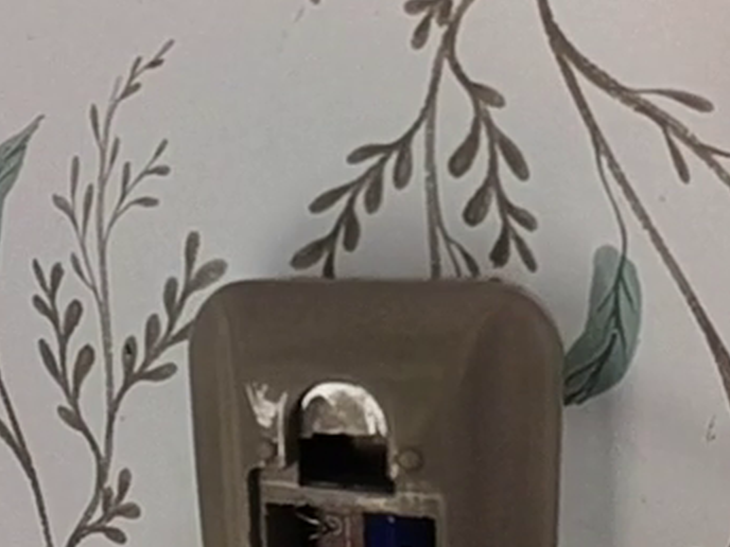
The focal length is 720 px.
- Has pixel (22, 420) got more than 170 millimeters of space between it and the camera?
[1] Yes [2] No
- [2] No
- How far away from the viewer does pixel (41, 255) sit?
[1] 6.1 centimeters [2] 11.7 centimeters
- [2] 11.7 centimeters
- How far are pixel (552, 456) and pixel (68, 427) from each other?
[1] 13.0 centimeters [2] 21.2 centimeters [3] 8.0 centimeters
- [3] 8.0 centimeters
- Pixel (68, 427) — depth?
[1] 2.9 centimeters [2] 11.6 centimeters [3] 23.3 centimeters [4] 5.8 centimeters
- [2] 11.6 centimeters
